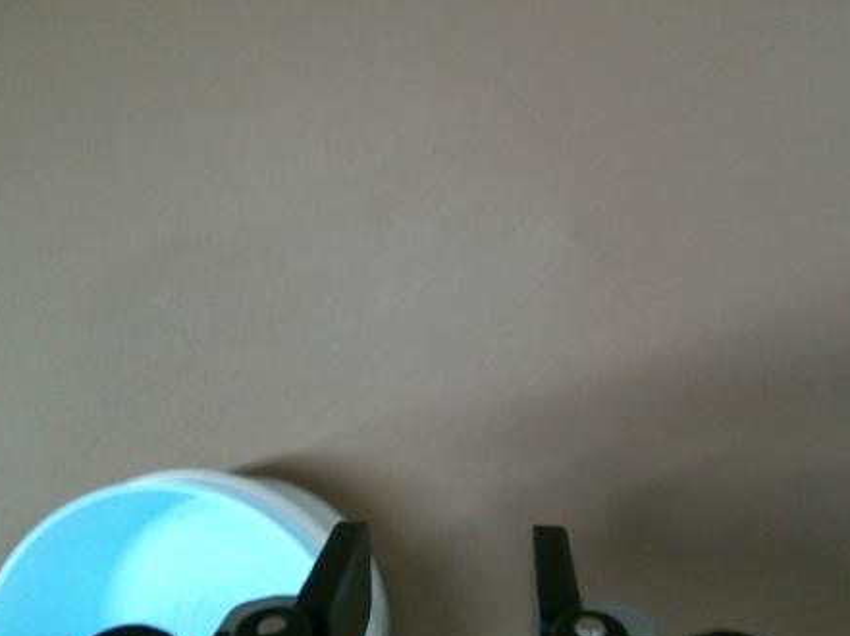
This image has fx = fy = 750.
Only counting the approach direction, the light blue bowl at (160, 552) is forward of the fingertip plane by 7.7 cm.
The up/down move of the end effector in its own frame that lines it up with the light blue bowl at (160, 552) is 3.4 cm down.
